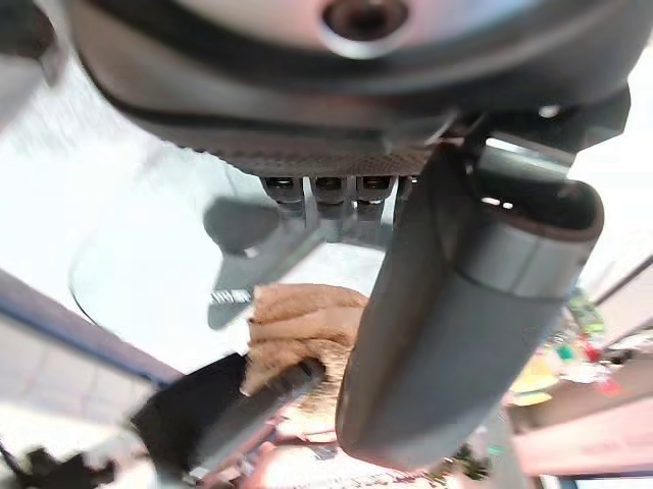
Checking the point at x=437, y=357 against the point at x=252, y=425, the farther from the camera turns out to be the point at x=252, y=425.
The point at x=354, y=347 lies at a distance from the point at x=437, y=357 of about 3.2 cm.
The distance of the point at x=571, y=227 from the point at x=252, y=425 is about 20.4 cm.
